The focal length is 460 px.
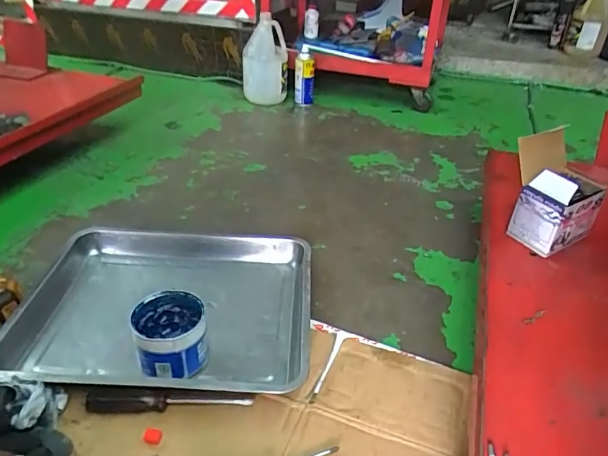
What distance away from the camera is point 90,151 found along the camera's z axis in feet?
4.178

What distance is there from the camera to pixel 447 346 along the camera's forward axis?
732 mm

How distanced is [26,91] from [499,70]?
65.46 inches

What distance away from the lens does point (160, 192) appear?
111.3 cm

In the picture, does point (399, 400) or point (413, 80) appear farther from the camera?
point (413, 80)

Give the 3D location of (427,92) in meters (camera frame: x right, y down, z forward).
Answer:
(0.417, -0.458, 1.532)

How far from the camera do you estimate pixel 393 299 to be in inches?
33.03

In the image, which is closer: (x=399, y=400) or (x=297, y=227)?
(x=399, y=400)

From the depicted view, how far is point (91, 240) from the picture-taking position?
0.878 meters

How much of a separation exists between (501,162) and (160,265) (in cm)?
69.1

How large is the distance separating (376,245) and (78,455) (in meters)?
0.634

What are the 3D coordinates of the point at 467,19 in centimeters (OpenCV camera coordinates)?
(83.8, -106.5, 230.2)

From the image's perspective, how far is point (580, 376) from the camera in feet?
1.706

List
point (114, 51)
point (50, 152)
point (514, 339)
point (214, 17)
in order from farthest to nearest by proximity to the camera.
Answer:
1. point (114, 51)
2. point (214, 17)
3. point (50, 152)
4. point (514, 339)

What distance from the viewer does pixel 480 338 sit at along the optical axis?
55.6 centimetres

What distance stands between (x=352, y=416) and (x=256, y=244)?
37.1cm

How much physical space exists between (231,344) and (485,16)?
2.336 meters

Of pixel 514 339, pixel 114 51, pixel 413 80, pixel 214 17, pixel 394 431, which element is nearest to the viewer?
pixel 514 339

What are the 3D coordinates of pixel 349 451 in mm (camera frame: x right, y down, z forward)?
(58, 282, 581)

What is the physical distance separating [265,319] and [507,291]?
377mm

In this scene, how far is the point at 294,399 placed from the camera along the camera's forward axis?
64.9cm

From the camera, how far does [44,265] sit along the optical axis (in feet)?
2.923

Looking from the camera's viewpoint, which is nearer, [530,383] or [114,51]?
[530,383]
